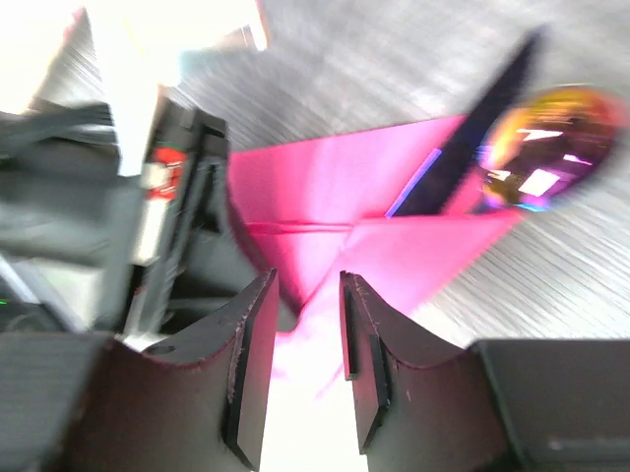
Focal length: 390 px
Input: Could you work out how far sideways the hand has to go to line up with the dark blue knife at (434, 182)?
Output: Roughly 5.9 centimeters right for the dark blue knife at (434, 182).
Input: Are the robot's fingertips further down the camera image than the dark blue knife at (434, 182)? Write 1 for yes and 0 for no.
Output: 1.
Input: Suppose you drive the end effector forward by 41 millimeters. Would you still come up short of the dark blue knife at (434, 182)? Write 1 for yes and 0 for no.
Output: 1
